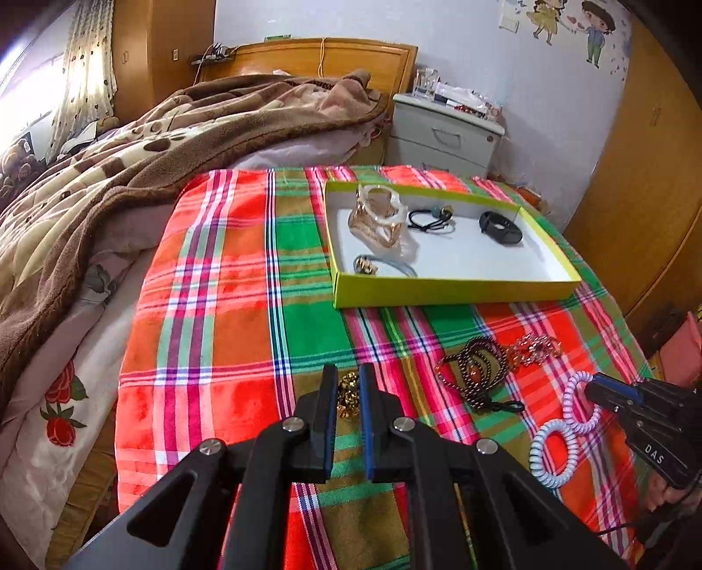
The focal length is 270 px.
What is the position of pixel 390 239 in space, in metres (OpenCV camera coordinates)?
(0.039, -0.055, 0.232)

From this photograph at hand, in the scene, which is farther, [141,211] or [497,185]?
[497,185]

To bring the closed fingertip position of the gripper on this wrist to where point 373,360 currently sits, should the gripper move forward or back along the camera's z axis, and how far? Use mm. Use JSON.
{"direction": "forward", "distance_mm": 45}

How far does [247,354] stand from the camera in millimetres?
166

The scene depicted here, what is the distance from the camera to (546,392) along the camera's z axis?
0.556 feet

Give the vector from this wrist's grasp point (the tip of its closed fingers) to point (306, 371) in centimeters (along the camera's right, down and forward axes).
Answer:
(-2.5, 0.9, 3.4)

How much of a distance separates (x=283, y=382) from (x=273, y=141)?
0.514 m

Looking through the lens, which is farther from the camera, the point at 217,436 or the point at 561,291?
the point at 561,291

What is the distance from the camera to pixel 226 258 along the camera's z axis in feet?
0.725

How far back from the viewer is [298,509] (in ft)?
0.362

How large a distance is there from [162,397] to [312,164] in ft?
1.897

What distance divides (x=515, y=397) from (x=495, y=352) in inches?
1.57

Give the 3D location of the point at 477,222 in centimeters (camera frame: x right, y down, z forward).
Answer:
(17.0, -10.3, 31.3)

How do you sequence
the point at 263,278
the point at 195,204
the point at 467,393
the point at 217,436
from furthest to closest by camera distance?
the point at 195,204, the point at 263,278, the point at 467,393, the point at 217,436

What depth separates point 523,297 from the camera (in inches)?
8.78

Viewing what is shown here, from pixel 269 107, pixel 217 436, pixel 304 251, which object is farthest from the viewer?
pixel 269 107

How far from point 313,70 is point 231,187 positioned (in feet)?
4.257

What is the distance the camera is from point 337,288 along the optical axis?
0.184 m

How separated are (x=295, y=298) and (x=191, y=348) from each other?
86 millimetres

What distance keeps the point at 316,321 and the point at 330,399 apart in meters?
0.103

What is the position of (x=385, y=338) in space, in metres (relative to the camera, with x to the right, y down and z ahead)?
(0.027, 0.026, 0.189)

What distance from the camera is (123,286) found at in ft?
1.024

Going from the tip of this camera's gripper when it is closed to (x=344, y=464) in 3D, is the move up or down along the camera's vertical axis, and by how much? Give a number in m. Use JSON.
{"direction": "down", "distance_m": 0.056}

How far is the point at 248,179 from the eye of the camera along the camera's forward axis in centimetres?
31.4

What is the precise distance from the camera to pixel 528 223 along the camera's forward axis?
299mm

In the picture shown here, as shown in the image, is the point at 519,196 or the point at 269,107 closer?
the point at 519,196

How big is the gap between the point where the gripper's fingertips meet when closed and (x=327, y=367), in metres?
0.016
